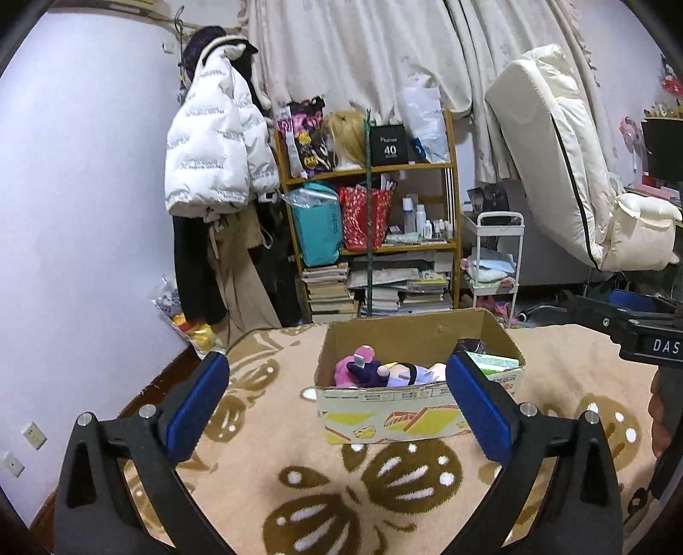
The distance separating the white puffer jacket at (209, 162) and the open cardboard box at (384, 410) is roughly 791 millimeters.
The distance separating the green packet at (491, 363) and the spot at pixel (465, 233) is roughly 913 millimeters.
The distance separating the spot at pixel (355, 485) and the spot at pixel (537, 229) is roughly 1441 millimeters.
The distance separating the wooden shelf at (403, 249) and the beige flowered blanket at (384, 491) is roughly 916 millimeters.
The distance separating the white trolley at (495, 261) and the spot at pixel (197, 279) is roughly 1190 millimeters.
